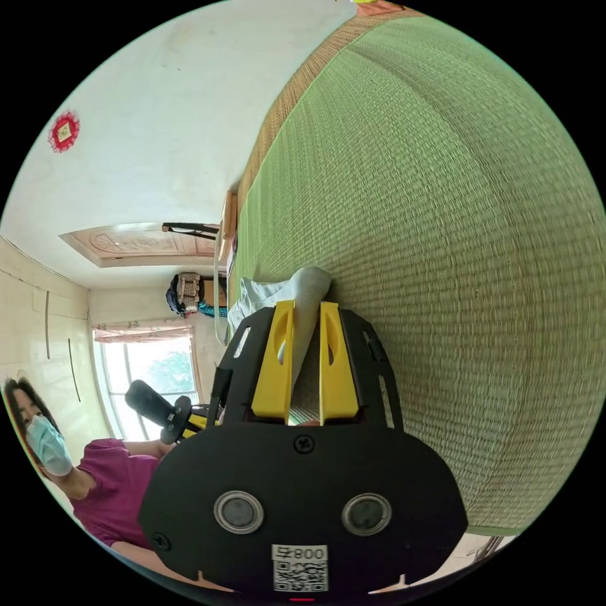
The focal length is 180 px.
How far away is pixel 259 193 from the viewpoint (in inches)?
21.64

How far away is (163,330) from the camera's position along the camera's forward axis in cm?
282.6

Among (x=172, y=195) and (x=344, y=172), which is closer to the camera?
(x=344, y=172)

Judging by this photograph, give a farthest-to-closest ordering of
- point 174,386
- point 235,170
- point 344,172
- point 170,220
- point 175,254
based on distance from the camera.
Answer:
1. point 174,386
2. point 175,254
3. point 170,220
4. point 235,170
5. point 344,172

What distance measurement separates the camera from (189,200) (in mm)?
998

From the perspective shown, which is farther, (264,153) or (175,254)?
(175,254)

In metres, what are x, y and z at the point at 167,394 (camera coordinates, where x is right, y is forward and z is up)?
(-3.050, 2.939, -1.882)

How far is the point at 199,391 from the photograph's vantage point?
3.15 meters

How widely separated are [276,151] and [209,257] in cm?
236.0

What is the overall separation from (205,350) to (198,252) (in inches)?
80.96

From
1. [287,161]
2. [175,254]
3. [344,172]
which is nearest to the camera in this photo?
[344,172]

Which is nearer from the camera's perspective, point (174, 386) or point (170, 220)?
point (170, 220)

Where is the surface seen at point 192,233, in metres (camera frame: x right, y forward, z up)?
(-1.101, 1.436, 0.729)

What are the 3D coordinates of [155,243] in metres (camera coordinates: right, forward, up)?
(-1.818, 1.603, 0.791)

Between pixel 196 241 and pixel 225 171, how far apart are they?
1.27 m

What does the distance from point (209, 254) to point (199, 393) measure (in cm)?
287.4

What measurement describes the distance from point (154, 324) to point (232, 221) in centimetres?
318.2

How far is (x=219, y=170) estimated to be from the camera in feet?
2.64

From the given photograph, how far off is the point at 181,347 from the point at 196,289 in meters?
1.55

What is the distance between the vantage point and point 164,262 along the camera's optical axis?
6.603 ft

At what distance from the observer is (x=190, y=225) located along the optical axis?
52.00 inches

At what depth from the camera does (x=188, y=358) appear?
3187 mm

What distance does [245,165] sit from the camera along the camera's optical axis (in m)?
0.81
